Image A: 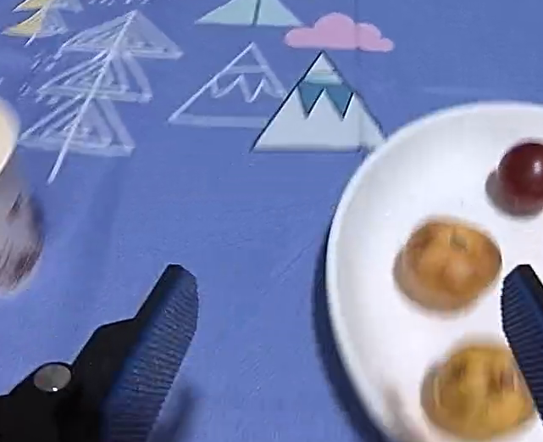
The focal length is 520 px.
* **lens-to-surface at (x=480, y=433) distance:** 18.0 cm.
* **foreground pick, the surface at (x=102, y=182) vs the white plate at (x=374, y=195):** The white plate at (x=374, y=195).
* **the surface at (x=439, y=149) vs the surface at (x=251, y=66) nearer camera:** The surface at (x=439, y=149).
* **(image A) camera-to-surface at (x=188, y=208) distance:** 29.4 cm.
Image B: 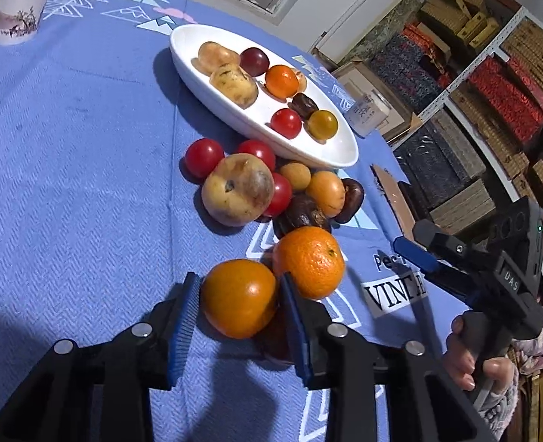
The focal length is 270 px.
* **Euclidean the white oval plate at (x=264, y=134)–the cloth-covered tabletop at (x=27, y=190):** 16.5 cm.
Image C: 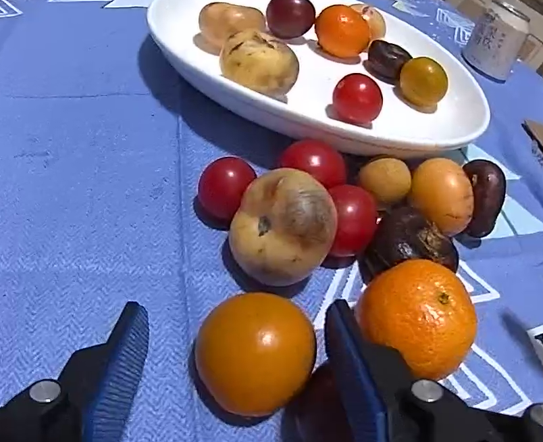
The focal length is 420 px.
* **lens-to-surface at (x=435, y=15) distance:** 54.6 cm.
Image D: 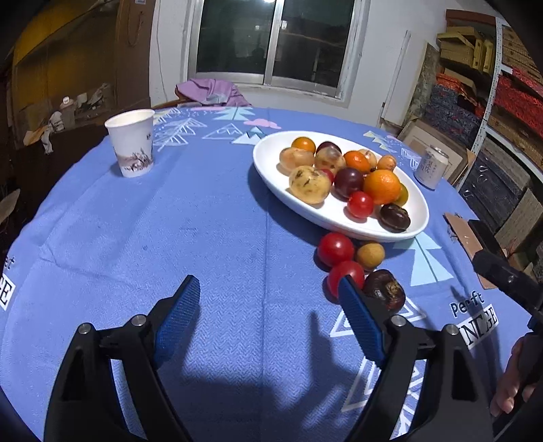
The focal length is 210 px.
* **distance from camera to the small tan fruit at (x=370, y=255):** 17.1 cm.
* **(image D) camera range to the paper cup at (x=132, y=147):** 21.6 cm.
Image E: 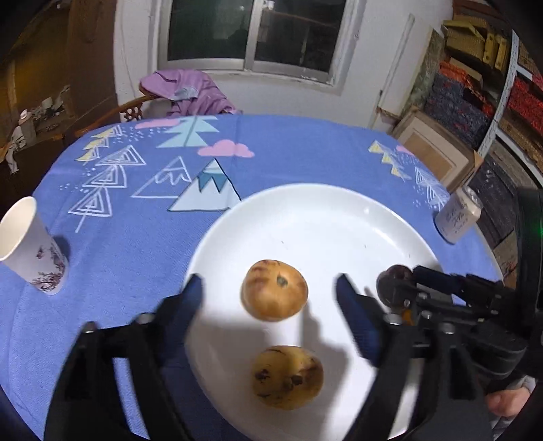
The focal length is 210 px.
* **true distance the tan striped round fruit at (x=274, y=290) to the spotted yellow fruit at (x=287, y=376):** 5.8 cm.
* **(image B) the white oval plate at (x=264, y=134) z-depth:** 19.4 cm.
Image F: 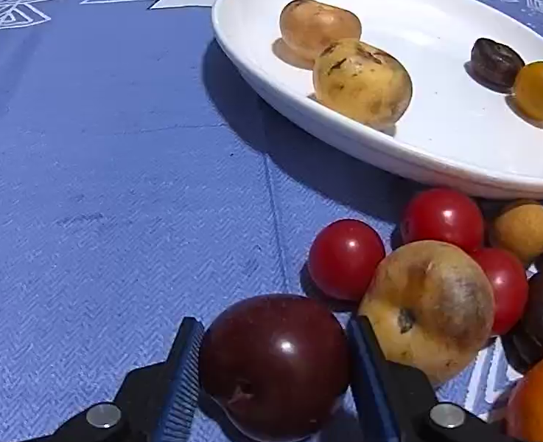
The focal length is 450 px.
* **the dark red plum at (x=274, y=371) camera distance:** 10.2 cm.
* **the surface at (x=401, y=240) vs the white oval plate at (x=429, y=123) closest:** The surface at (x=401, y=240).
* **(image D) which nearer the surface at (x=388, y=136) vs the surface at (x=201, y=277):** The surface at (x=201, y=277).
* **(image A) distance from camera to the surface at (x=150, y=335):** 9.6 cm.
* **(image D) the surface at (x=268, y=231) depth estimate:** 20.6 cm.
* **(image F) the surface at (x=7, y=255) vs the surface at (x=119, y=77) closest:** The surface at (x=7, y=255).
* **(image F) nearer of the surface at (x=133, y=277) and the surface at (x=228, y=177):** The surface at (x=133, y=277).
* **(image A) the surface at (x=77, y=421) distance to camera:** 7.6 cm.
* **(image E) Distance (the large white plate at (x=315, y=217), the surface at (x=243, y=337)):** 14.2 cm.
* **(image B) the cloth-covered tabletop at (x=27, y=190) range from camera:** 9.2 cm.
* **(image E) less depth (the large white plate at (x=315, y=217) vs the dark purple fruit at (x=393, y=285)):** The dark purple fruit.
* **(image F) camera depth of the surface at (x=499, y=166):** 20.9 cm.
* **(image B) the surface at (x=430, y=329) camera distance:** 27.0 cm.
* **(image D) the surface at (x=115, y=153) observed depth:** 21.8 cm.
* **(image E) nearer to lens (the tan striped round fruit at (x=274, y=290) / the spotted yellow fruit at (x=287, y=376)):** The spotted yellow fruit.
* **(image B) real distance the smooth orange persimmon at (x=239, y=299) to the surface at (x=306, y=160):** 14.4 cm.
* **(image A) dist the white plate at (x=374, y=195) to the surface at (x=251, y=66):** 16.8 cm.
